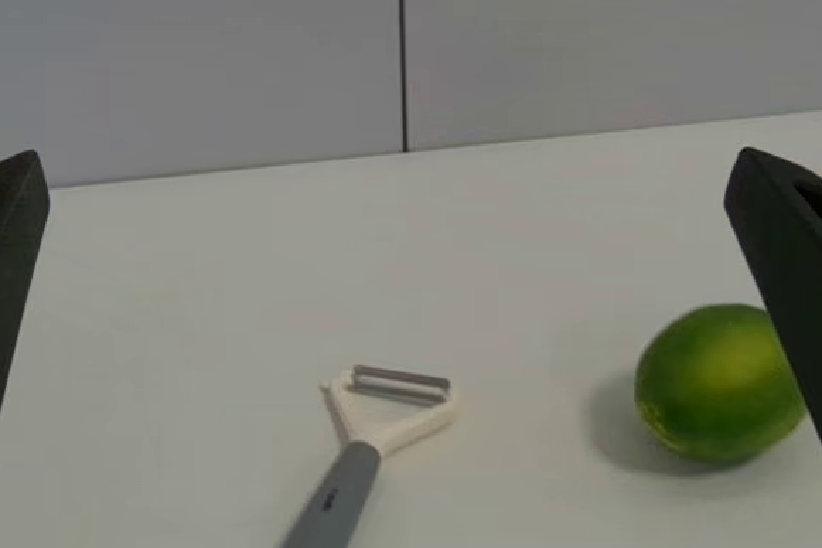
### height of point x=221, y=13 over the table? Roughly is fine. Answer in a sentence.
Its height is 12 centimetres.

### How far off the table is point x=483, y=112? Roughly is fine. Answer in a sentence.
It's 3 centimetres up.

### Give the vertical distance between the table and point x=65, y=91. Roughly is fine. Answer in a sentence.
Its height is 8 centimetres.

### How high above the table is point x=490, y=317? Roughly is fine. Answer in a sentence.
It's 0 centimetres up.

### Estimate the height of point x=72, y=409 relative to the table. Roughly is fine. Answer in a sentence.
Its height is 0 centimetres.

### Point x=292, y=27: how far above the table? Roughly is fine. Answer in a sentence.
Its height is 11 centimetres.

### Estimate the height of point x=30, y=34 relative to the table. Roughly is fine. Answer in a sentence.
Its height is 12 centimetres.

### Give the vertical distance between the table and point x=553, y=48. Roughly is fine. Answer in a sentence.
Its height is 7 centimetres.

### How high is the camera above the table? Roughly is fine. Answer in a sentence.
The camera is at 32 centimetres.

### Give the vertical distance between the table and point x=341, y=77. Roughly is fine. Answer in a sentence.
Its height is 7 centimetres.

